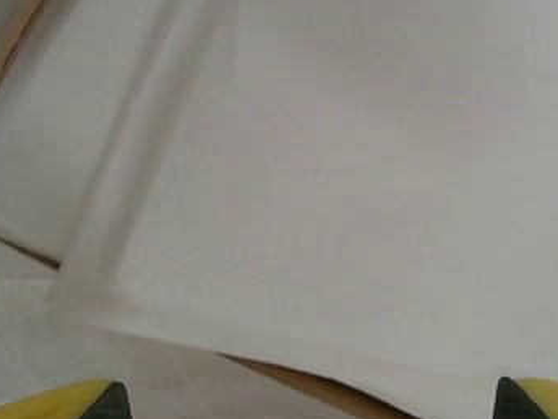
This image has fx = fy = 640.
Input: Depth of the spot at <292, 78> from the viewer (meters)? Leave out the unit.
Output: 0.106
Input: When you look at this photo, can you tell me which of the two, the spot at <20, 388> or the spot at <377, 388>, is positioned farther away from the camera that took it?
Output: spot at <20, 388>
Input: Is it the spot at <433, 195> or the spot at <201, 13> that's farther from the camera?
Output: spot at <433, 195>
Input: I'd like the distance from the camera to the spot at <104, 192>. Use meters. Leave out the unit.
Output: 0.099
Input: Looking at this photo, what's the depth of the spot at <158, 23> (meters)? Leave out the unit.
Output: 0.096
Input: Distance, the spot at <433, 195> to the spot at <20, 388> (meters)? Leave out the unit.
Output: 0.119
